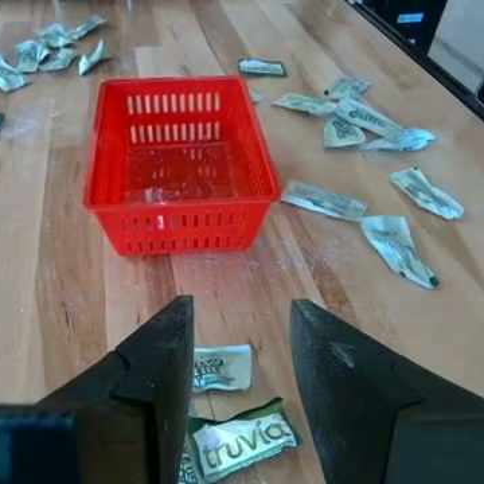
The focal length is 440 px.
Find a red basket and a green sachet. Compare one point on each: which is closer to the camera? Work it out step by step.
Red basket: at (180, 190), depth ≈ 33.7 cm
Green sachet: at (237, 442), depth ≈ 20.3 cm
Compare the depths: 20.3 < 33.7
Closer: green sachet
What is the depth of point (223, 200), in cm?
25.1
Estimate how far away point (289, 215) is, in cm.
32.1
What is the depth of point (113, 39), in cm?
53.7
